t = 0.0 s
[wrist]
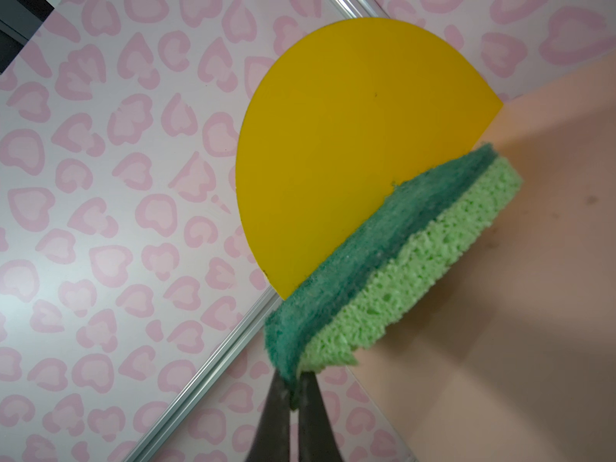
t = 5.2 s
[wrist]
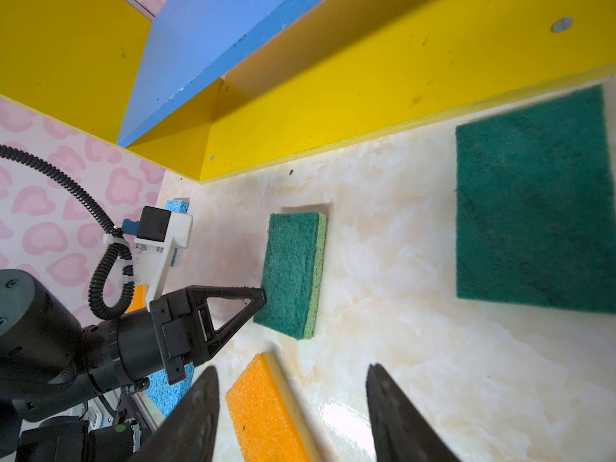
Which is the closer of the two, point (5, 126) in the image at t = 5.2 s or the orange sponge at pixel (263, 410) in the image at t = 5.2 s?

the orange sponge at pixel (263, 410) in the image at t = 5.2 s

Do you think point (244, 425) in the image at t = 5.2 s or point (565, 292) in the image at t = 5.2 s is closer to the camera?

point (565, 292) in the image at t = 5.2 s

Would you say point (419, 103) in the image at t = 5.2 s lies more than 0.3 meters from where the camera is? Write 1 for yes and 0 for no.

0

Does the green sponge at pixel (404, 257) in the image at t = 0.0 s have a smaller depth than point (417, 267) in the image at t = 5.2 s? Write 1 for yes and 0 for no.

1

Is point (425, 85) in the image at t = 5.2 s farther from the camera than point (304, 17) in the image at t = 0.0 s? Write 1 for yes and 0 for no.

0

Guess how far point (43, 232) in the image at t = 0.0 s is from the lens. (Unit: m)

0.41 meters

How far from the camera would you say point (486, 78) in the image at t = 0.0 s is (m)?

0.40 meters

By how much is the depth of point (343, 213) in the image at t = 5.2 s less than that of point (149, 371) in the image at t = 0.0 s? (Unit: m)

0.19 meters

